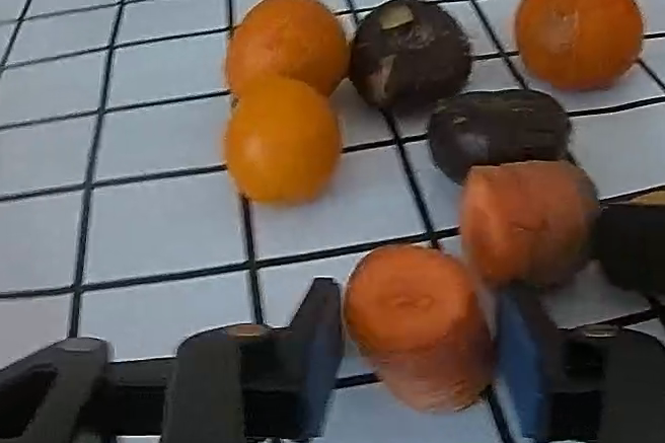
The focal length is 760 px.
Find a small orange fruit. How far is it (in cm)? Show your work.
Pixel: (576, 22)
Opposite edges: (515, 28), (643, 28)
Size in the image = 643 − 515 = 128 px
Actual size ≈ 4.2 cm
Depth = focal length × actual size ÷ size in the image = 760 × 4.2 ÷ 128 = 24.9 cm
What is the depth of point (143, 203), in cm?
20.7
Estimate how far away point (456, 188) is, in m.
0.213
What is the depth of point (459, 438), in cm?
14.8
